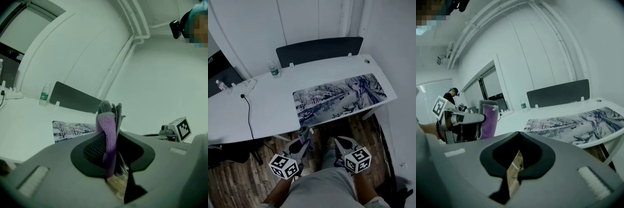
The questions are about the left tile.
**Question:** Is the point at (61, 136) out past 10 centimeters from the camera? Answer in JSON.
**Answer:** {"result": true}

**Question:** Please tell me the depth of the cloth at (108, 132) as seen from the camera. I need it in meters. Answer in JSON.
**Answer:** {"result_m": 0.088}

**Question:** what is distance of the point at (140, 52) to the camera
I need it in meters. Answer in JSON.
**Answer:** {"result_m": 1.067}

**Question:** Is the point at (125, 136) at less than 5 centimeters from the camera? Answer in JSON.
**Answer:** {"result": false}

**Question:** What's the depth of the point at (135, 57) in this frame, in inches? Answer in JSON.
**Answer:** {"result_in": 43.8}

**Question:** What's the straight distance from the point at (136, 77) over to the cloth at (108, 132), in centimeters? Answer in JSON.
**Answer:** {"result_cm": 124.8}

